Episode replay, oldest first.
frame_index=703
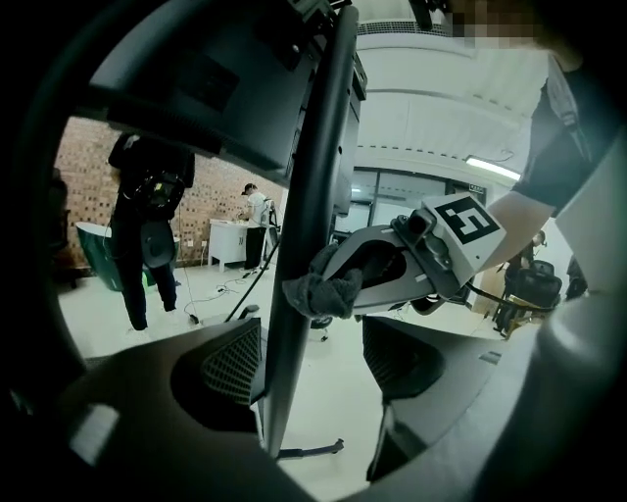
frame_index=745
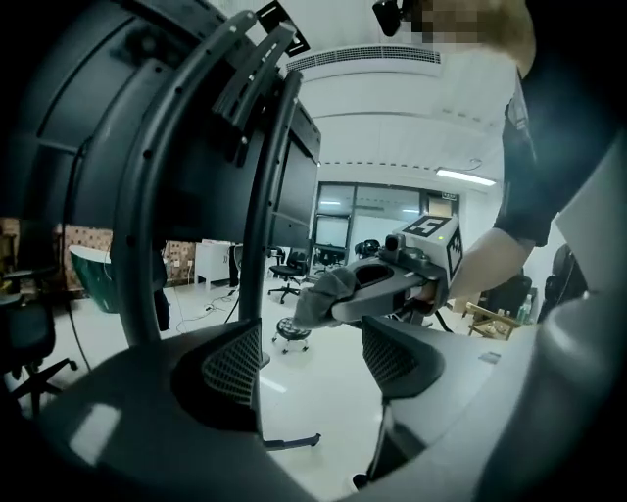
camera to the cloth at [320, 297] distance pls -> That's 12 centimeters.
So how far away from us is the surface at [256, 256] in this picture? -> It's about 29 centimeters away.
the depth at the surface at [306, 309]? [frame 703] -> The camera is 11 centimeters from the surface at [306, 309].
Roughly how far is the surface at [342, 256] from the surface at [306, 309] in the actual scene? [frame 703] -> It's about 6 centimeters.
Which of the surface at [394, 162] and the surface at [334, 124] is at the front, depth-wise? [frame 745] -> Closer: the surface at [334, 124]
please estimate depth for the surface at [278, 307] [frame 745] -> I'd estimate 218 centimeters.
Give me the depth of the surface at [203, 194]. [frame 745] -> About 25 centimeters.
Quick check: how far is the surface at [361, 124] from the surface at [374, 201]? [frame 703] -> Approximately 168 centimeters.
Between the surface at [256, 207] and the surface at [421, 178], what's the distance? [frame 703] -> Roughly 377 centimeters in a straight line.
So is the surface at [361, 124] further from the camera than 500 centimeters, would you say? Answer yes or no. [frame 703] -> no
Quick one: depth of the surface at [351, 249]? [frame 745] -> Maybe 356 centimeters.
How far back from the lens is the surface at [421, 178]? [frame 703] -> About 283 centimeters.
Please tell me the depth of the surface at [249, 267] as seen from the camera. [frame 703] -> The depth is 266 centimeters.
